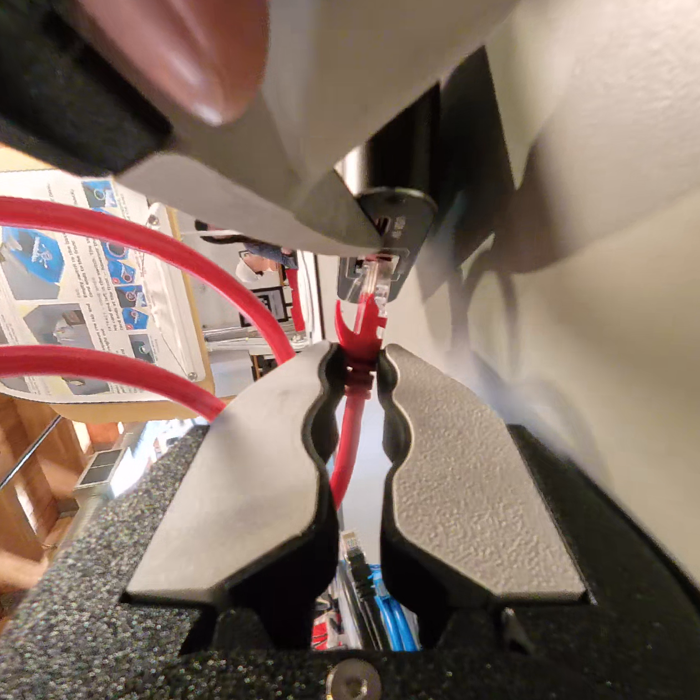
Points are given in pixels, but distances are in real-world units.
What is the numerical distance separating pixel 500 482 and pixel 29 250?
61.4cm

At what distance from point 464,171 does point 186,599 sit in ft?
0.375

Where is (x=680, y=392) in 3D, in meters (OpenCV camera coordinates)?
(0.048, 0.006, 0.063)

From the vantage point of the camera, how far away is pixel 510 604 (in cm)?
5.9

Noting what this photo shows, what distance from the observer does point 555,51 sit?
8.2cm

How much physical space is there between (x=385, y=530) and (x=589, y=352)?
0.049 metres

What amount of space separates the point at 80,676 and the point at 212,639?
1.5 centimetres

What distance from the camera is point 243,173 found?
0.216 feet

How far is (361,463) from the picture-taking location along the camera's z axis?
351 mm

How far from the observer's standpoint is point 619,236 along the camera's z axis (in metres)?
0.072

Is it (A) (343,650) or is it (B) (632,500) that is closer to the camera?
(A) (343,650)

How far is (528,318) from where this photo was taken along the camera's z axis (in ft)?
0.326

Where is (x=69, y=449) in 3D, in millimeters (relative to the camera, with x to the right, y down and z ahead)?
(-2936, 1060, 4663)

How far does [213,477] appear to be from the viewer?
8.1 centimetres

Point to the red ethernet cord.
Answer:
(353, 428)

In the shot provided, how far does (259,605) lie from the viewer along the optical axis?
0.211 ft

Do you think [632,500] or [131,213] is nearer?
[632,500]

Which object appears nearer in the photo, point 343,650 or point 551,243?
point 343,650
